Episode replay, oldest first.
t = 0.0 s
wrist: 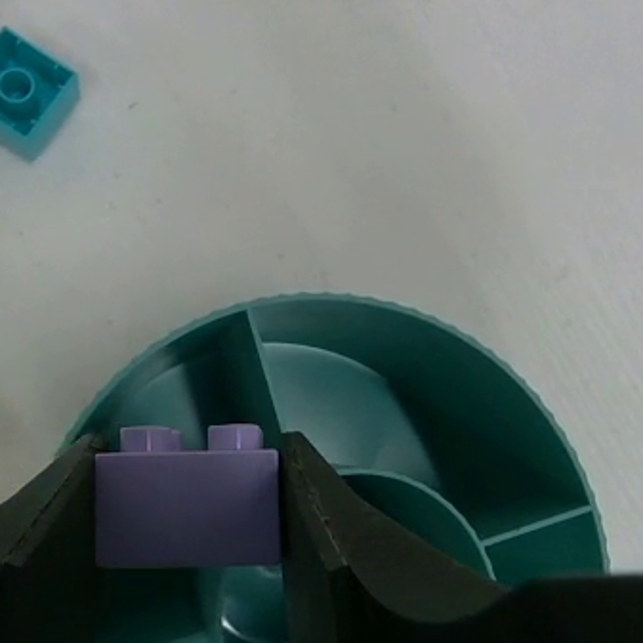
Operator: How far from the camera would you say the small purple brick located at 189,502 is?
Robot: 130 mm.
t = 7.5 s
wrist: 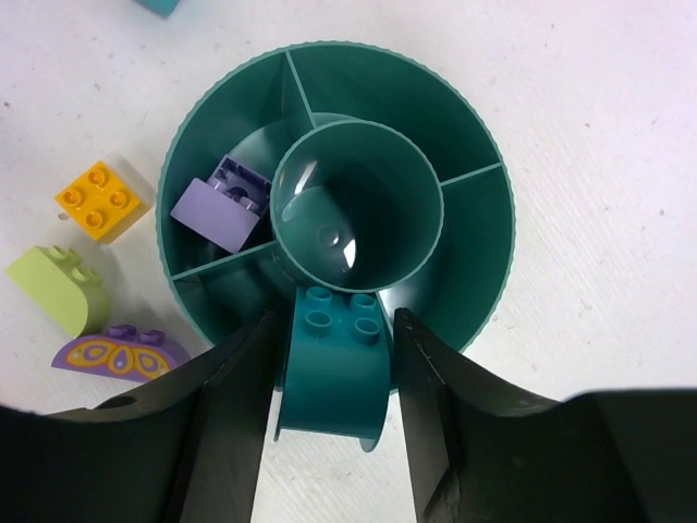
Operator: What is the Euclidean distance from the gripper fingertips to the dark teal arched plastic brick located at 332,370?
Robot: 25 mm.
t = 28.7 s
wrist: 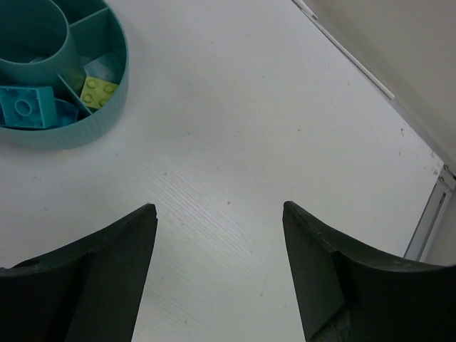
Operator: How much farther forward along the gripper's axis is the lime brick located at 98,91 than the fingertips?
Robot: 165 mm.
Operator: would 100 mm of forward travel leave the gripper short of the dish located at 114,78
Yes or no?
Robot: Yes.
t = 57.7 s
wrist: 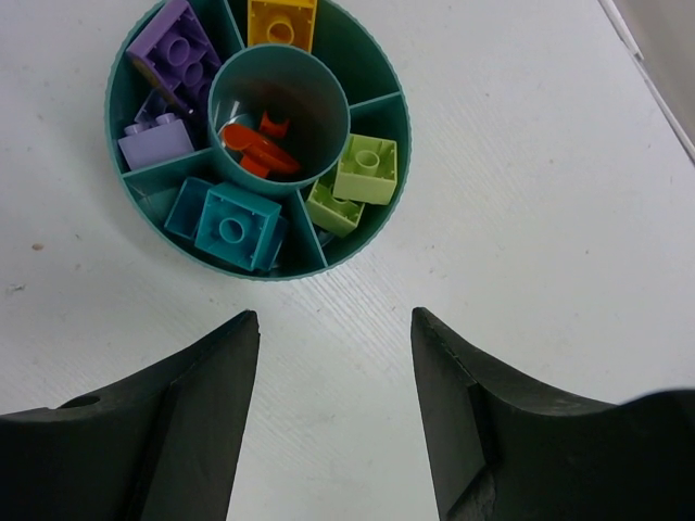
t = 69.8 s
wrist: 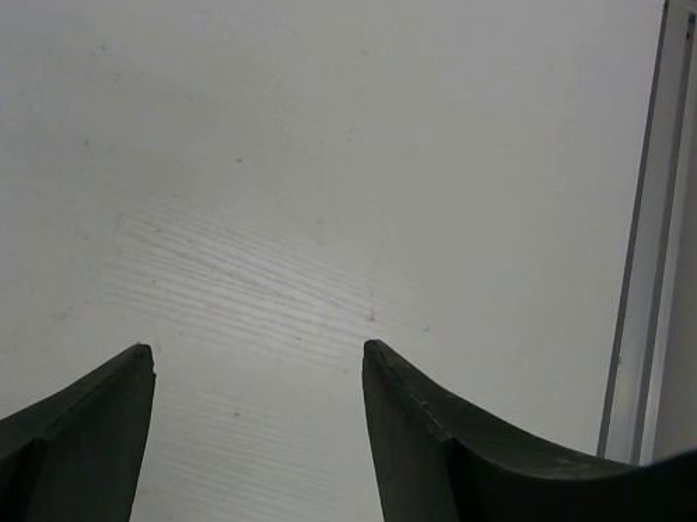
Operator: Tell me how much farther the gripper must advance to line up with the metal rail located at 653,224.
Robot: 217 mm.
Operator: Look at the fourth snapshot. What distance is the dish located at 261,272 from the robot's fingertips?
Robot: 80 mm.
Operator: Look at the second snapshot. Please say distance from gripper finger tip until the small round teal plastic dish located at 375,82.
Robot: 117 mm.
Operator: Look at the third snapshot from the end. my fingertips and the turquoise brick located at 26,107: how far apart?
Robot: 186 mm.
